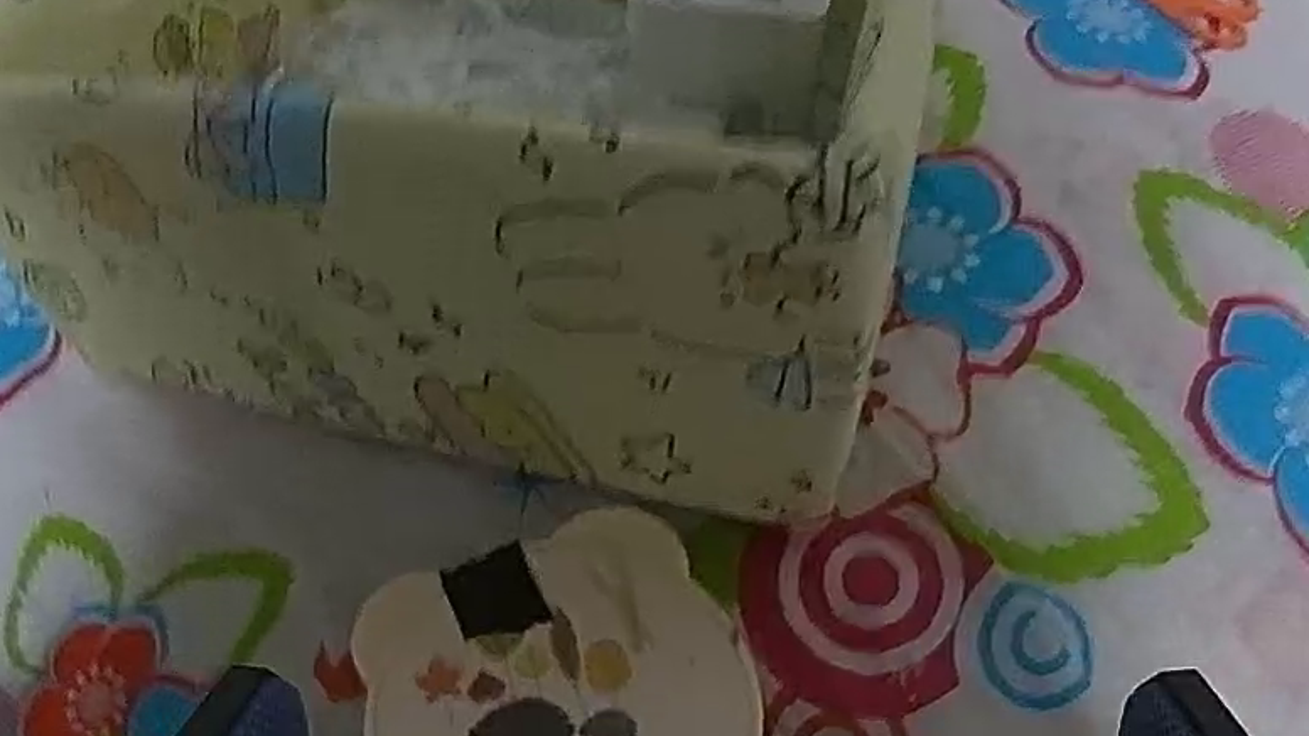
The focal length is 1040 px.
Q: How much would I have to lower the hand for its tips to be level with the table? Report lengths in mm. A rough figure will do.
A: 69 mm
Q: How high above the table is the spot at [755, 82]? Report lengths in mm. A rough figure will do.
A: 42 mm
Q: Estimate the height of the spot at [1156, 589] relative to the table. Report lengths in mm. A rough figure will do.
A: 0 mm
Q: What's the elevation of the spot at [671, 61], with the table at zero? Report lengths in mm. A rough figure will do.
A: 48 mm
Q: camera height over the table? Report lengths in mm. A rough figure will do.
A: 194 mm
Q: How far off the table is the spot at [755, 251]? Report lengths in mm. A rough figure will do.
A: 86 mm
